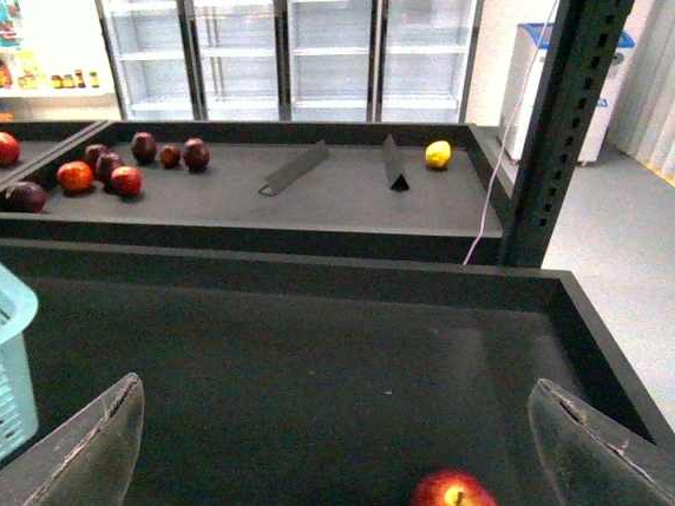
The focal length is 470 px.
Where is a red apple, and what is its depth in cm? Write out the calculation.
Pixel: (125, 177)
Edge pixels: (111, 181), (142, 181)
Size in pixels = 142 - 111 = 31 px
Actual size ~ 7.7 cm
Distance from the camera = focal length * actual size / size in pixels = 470 * 7.7 / 31 = 116.7 cm
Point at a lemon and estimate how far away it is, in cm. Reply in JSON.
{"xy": [440, 150], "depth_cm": 129.8}
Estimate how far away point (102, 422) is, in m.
0.08
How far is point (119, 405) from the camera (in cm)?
8.6
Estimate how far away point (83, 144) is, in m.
1.41
